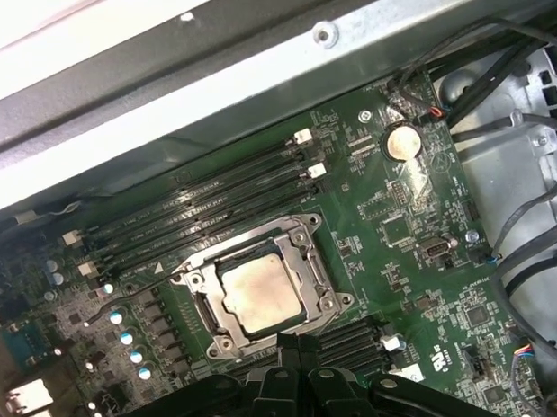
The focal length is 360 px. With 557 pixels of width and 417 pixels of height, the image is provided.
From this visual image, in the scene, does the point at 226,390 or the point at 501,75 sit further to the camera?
the point at 501,75

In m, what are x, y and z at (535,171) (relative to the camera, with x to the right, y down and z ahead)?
(0.170, -0.025, 0.234)

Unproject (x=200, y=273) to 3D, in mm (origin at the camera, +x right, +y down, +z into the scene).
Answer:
(-49, 41, 224)

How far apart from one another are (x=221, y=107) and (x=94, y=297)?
8.30 inches

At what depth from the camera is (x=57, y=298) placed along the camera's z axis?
0.23 m

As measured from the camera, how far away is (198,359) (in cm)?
23.6

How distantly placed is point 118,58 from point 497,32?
238 millimetres

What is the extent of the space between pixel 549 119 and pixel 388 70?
0.349 feet

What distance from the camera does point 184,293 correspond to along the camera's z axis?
0.23 metres

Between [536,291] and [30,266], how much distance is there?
341mm

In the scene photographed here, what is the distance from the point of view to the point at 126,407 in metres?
0.24

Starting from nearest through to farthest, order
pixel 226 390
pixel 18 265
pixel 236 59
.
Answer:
1. pixel 236 59
2. pixel 226 390
3. pixel 18 265

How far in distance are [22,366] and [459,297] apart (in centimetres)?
28.7

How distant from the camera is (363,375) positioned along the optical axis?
22.9cm

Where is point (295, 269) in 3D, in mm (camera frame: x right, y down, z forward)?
(11, 38, 221)

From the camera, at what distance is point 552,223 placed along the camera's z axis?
9.35 inches

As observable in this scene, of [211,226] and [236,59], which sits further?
[211,226]

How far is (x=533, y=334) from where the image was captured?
222mm

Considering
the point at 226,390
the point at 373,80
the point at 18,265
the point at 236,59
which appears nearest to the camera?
the point at 236,59

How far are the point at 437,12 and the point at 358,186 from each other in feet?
0.52

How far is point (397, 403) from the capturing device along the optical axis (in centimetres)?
10.0

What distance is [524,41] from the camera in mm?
212
